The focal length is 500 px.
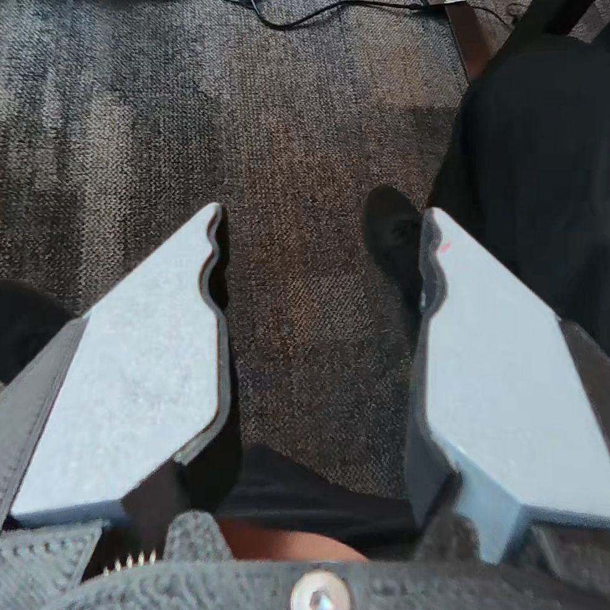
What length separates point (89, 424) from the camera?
7.6cm

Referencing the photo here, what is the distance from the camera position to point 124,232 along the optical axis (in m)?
0.810

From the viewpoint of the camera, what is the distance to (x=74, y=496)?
67 mm

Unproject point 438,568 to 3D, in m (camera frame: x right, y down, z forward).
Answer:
(0.014, 0.027, 0.055)

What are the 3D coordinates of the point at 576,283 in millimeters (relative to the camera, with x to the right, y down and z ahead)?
(168, -15, 297)

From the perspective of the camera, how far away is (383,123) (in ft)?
3.231

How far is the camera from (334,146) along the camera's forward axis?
37.14 inches

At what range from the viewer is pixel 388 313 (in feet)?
2.778

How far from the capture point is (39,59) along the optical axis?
0.889m

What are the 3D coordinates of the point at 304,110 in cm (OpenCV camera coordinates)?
(0.4, -39.3, 96.0)

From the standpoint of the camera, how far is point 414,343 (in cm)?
83.7

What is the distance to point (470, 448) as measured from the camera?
0.230ft
